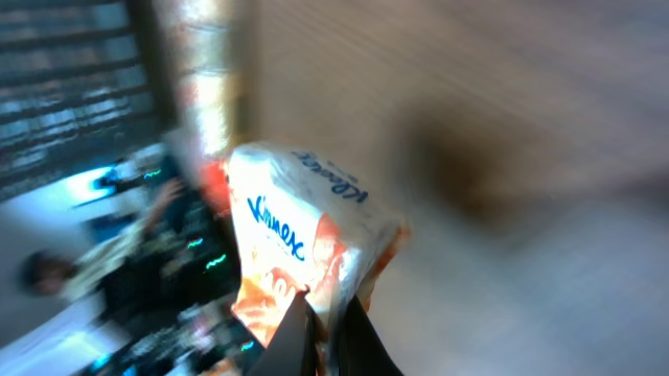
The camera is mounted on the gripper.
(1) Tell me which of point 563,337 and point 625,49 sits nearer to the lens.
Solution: Point 625,49.
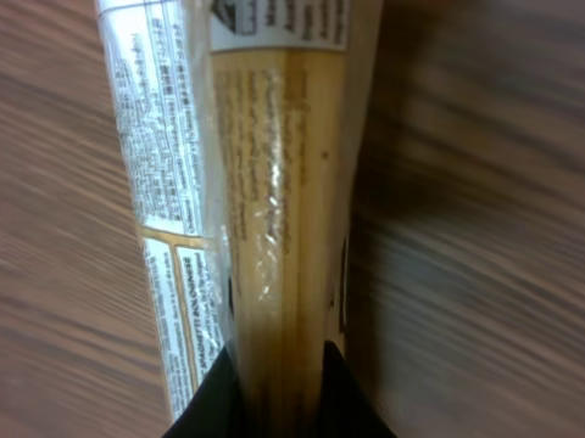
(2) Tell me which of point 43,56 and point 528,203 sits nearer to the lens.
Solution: Point 528,203.
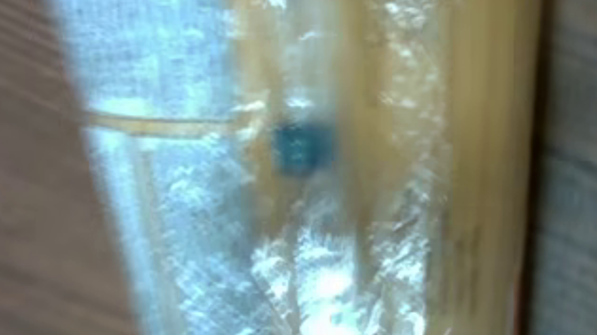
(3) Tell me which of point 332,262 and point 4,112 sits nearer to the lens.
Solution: Point 332,262.
